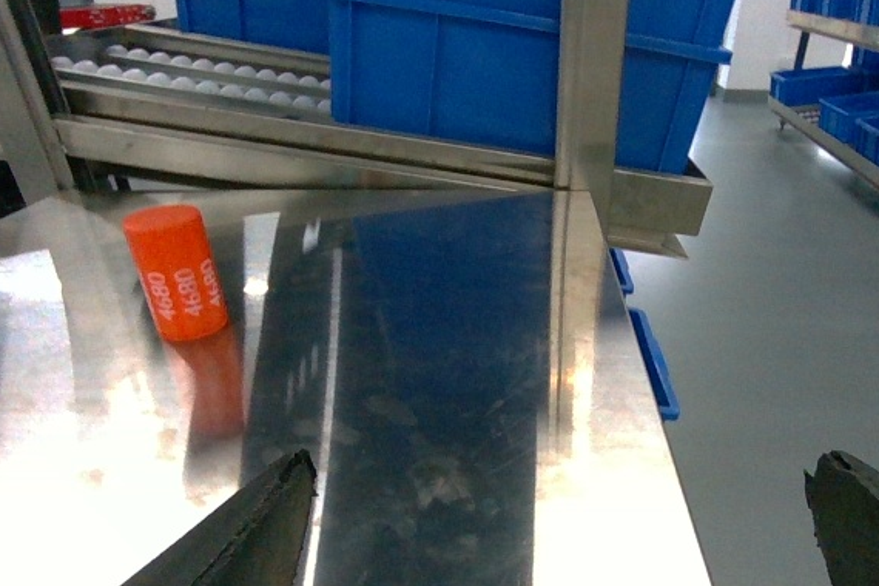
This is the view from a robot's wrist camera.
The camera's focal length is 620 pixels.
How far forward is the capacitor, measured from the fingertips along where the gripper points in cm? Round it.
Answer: 29
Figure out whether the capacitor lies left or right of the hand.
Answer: left
